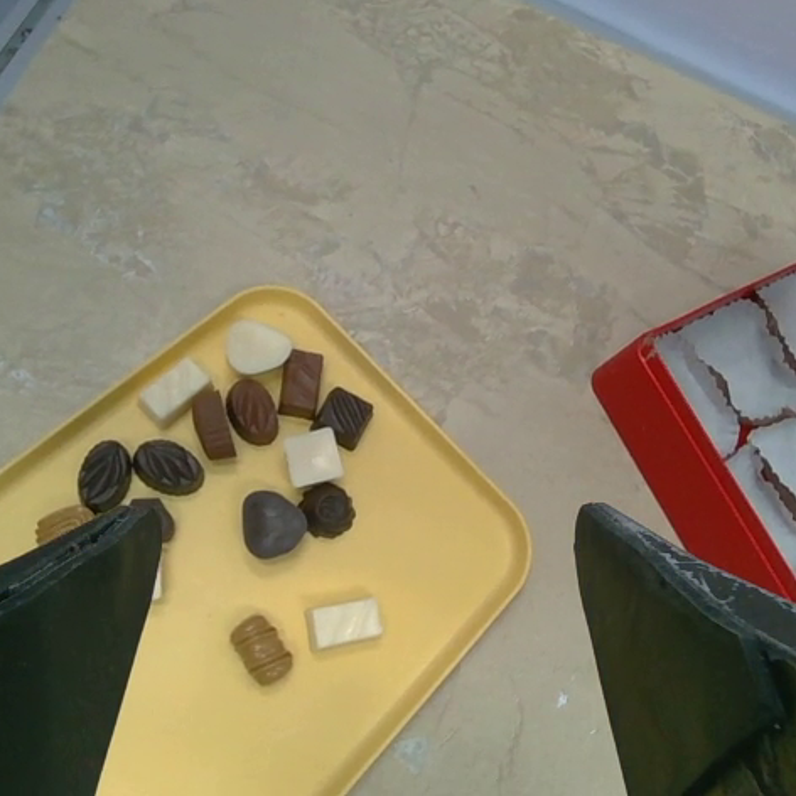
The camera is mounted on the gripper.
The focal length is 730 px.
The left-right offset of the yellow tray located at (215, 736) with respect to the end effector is 3.1 inches left.
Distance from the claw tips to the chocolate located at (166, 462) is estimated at 9.2 inches.
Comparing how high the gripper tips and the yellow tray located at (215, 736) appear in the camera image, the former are higher.
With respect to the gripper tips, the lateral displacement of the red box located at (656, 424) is 5.9 inches right.
